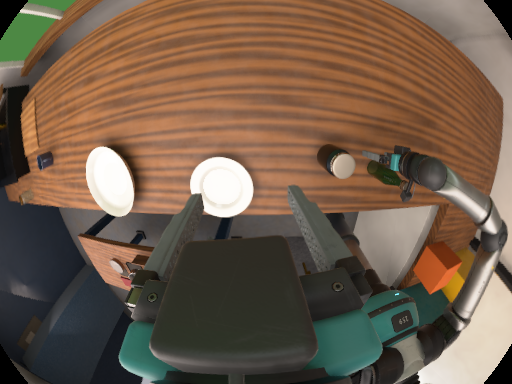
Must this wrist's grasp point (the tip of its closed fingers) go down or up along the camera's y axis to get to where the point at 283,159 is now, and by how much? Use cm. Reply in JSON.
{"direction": "up", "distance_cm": 10.1}

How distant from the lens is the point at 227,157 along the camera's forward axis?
0.520 meters

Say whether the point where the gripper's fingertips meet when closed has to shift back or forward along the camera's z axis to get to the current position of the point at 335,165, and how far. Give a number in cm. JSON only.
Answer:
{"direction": "forward", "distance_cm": 23.0}

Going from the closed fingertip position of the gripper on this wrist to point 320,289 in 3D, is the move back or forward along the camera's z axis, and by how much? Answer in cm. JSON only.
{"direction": "back", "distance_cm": 11.6}

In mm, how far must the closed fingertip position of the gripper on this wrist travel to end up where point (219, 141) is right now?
379

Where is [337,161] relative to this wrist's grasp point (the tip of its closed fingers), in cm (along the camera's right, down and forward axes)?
(20.5, -7.8, 22.6)

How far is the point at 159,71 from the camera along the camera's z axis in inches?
16.10

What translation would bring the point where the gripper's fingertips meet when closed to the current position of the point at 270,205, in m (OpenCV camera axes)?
(0.058, 0.039, 0.412)

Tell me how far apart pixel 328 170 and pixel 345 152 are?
0.213 ft

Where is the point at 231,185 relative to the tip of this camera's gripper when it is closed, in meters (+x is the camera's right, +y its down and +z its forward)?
(-0.065, -0.025, 0.382)

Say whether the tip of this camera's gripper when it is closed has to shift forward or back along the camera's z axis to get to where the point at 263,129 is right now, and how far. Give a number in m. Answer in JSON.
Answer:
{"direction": "forward", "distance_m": 0.317}

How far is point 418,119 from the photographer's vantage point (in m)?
0.428

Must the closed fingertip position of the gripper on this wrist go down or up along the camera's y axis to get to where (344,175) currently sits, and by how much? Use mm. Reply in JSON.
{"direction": "up", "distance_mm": 46}

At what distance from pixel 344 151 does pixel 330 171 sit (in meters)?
0.064

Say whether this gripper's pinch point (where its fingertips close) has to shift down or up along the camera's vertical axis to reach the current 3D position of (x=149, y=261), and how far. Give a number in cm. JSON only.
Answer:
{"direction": "down", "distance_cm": 3.3}

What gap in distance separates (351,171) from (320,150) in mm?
119

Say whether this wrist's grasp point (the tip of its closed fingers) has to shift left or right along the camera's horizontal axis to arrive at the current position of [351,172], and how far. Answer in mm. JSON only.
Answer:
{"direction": "right", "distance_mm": 249}

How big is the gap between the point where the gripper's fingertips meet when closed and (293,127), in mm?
382

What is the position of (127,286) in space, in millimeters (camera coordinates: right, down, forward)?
(-1175, 864, 1183)

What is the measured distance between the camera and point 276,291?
3.2 cm
